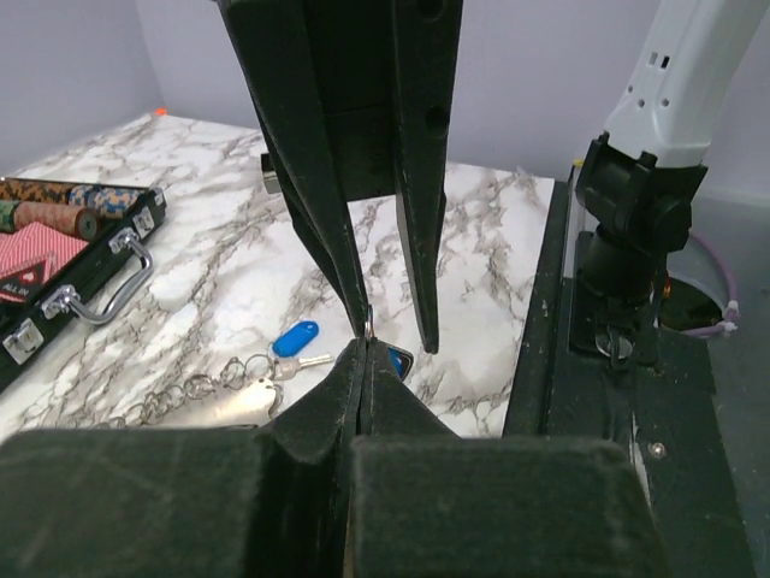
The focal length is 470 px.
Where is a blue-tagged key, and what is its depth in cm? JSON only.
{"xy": [292, 342], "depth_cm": 39.9}
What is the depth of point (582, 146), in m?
0.68
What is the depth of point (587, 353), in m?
0.40
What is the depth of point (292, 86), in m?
0.14
